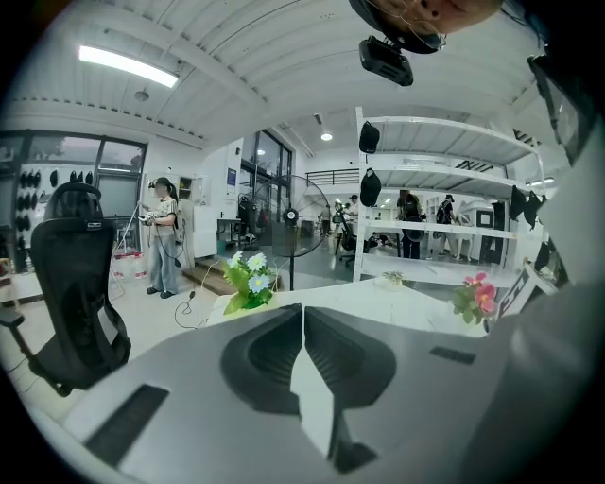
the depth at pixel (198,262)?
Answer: Roughly 2.43 meters from the viewpoint.
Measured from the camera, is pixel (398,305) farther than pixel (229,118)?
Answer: no
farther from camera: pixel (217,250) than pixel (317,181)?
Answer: no
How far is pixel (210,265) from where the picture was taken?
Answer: Its depth is about 2.31 meters.
